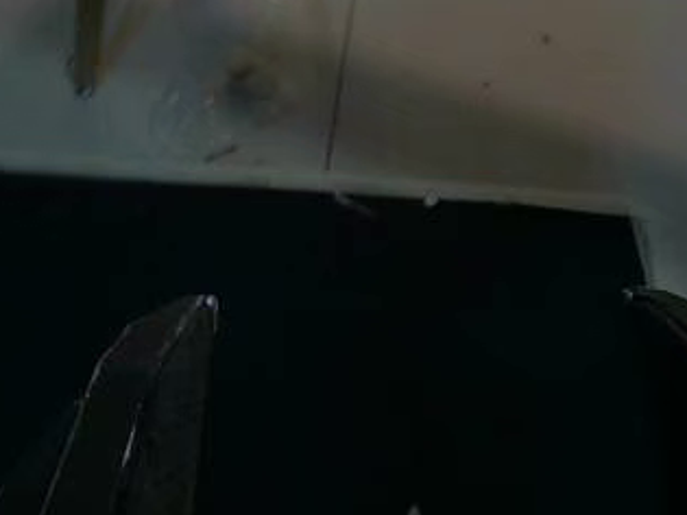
depth diff the spot at pixel [343, 27] - the spot at pixel [129, 334] (centimeters)	102.8
depth diff the spot at pixel [302, 31] - the spot at pixel [633, 262] (centimeters)	20.0
depth diff the spot at pixel [212, 36] - the spot at pixel [631, 221] (centimeters)	16.3
the spot at pixel [212, 36] ↔ the spot at pixel [631, 221] distance (centimeters)	56.7
the spot at pixel [295, 105] distance to camera (centimeters)	106.1
dist the spot at pixel [633, 262] to the spot at pixel [129, 334] (centimeters)	89.0
